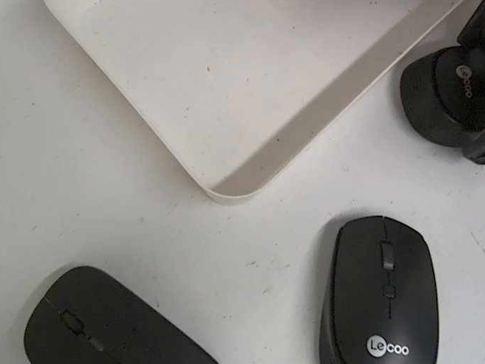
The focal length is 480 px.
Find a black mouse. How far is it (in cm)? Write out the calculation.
Position in the image: (380, 314)
Endpoints: (322, 311), (438, 324)
Span in the image = √((438 − 322)² + (324 − 311)²) = 117 px
Actual span ≈ 5.9 cm
Depth = focal length × actual span / span in the image = 480 × 5.9 / 117 = 24.2 cm
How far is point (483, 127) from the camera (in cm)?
28.0
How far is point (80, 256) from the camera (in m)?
0.276
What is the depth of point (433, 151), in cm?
30.3
